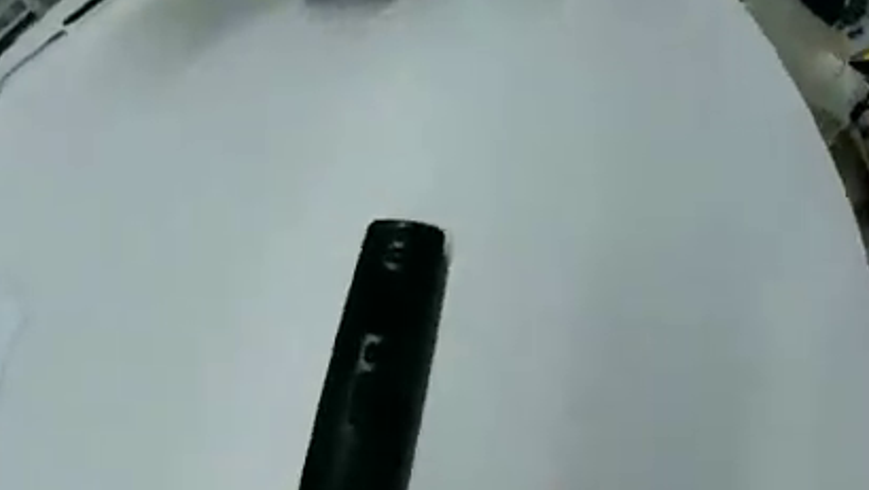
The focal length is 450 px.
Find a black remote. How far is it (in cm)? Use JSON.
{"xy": [359, 461], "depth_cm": 16.9}
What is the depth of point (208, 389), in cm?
19.8
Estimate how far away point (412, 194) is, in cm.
23.8
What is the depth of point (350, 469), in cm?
16.8
